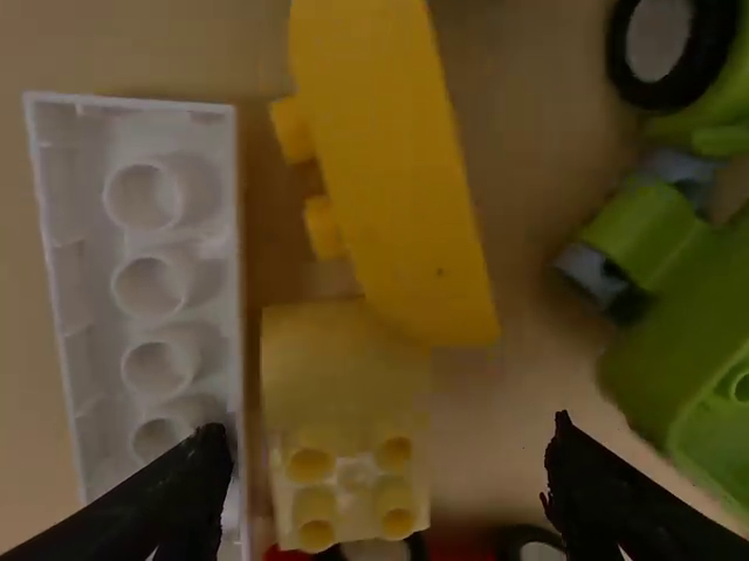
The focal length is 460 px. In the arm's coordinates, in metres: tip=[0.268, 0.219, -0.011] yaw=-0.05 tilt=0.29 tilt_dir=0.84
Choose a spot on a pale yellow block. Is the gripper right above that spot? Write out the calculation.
Pale yellow block: at (344, 376)
Spot straight below the gripper: (386, 450)
Offset right in the picture ≈ -0.009 m
Offset up in the picture ≈ 0.018 m
Picture right, in the arm's axes = (cos(yaw), sin(yaw)) = (cos(-0.05), sin(-0.05)) = (0.999, -0.050)
Picture up, in the arm's axes = (-sin(yaw), cos(yaw)) = (0.050, 0.999)
Move = offset right × picture right + offset up × picture up = -0.009 × (0.999, -0.050) + 0.018 × (0.050, 0.999) = (-0.008, 0.018) m
Target = tip + move = (0.268, 0.219) + (-0.008, 0.018) = (0.260, 0.237) m
Length of the move = √((-0.008)² + 0.018²) = 0.01970 m
Lined up (within 0.02 m)? 0.01970 < 0.02, so yes
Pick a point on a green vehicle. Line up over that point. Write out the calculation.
Green vehicle: at (664, 271)
Spot straight below the gripper: (386, 450)
Offset right in the picture ≈ 0.058 m
Offset up in the picture ≈ 0.036 m
Picture right, in the arm's axes = (cos(yaw), sin(yaw)) = (cos(-0.05), sin(-0.05)) = (0.999, -0.050)
Picture up, in the arm's axes = (-sin(yaw), cos(yaw)) = (0.050, 0.999)
Move = offset right × picture right + offset up × picture up = 0.058 × (0.999, -0.050) + 0.036 × (0.050, 0.999) = (0.060, 0.033) m
Target = tip + move = (0.268, 0.219) + (0.060, 0.033) = (0.328, 0.252) m
Length of the move = √(0.060² + 0.033²) = 0.068 m
Lined up already (within 0.02 m)? 0.068 ≥ 0.02, so no
